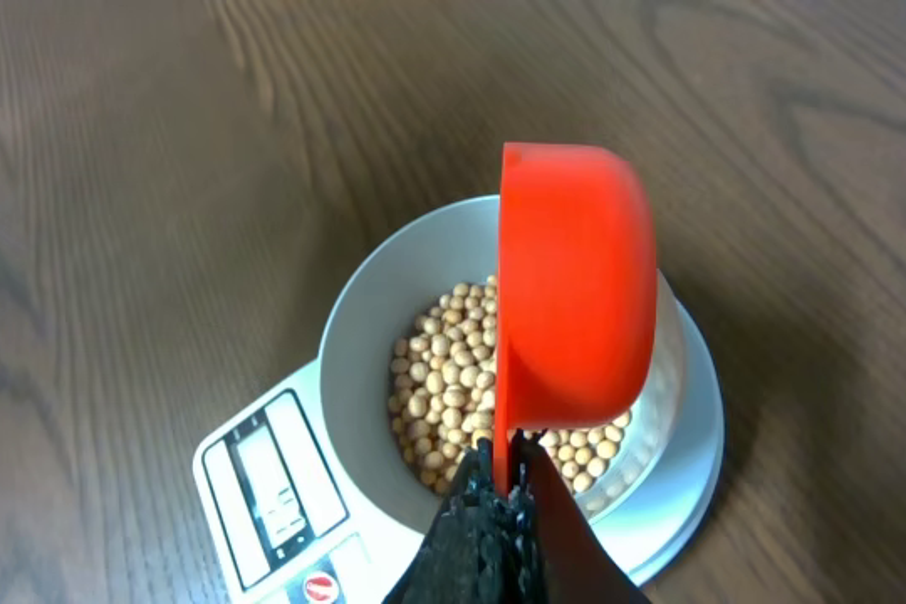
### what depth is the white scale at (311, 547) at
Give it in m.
Approximately 0.223 m.

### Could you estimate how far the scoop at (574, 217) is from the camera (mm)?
Approximately 95 mm.

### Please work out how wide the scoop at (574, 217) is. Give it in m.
Approximately 0.027 m.

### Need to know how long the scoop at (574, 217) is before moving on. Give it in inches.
Approximately 2.1 in.

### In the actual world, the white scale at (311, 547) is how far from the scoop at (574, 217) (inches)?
Approximately 7.7 in.

